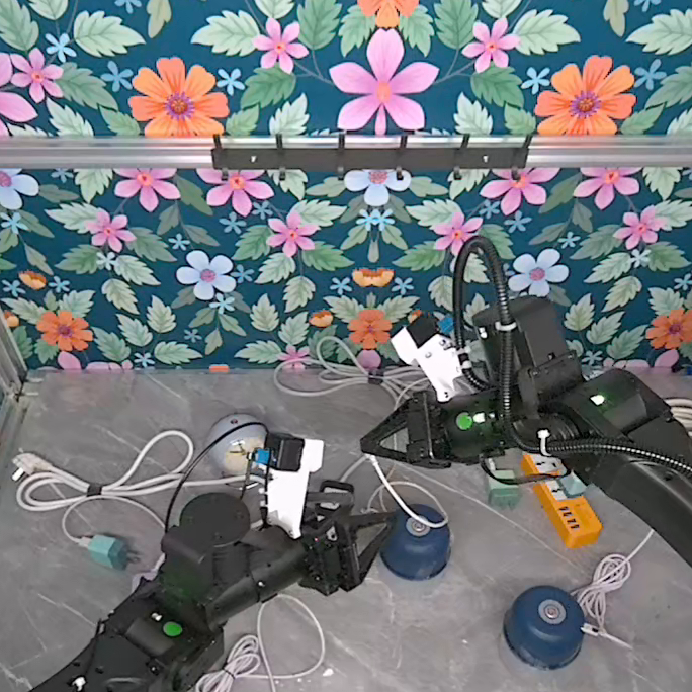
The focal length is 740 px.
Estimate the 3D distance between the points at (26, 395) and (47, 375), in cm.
5.0
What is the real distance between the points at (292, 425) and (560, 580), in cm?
45.9
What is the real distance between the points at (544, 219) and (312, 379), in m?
0.431
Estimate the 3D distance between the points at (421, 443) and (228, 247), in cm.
56.1
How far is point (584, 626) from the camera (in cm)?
82.8
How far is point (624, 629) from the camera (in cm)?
94.4
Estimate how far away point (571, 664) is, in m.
0.849
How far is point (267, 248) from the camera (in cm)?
108.5
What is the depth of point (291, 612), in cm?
96.4
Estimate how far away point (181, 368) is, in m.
1.257
